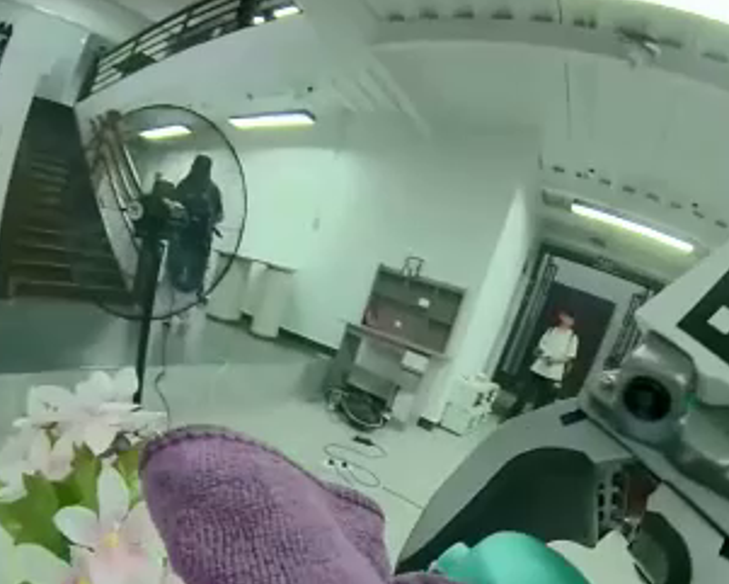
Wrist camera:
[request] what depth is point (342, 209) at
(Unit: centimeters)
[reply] 399.6 cm
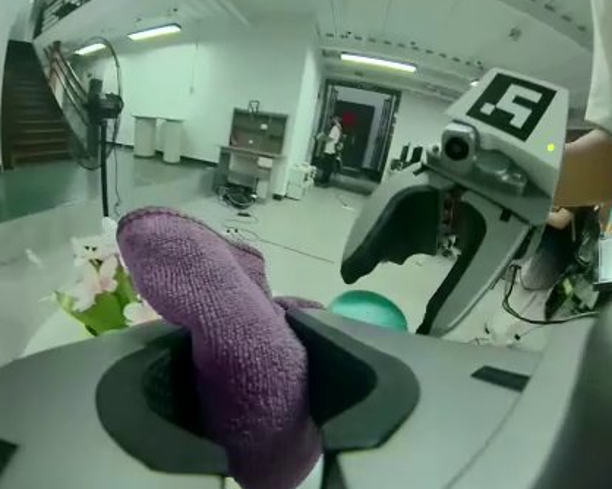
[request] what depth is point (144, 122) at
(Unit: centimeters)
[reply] 273.5 cm
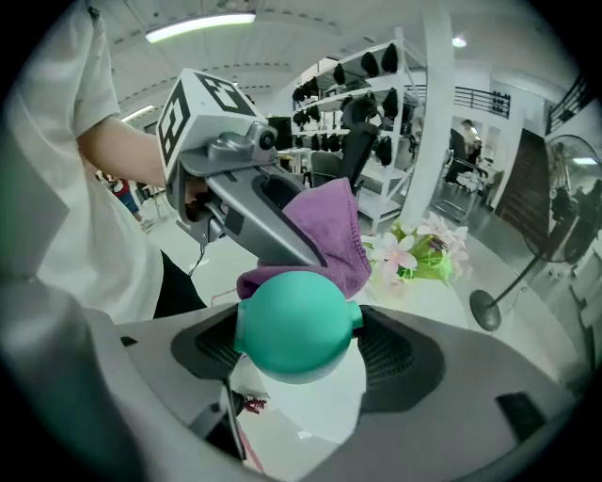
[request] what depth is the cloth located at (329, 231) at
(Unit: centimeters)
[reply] 10.5 cm
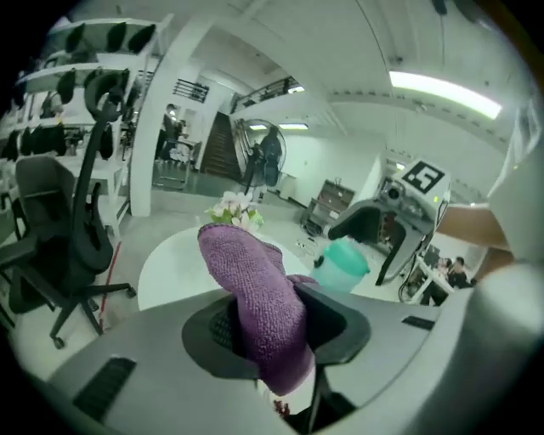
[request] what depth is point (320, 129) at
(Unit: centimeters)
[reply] 339.9 cm
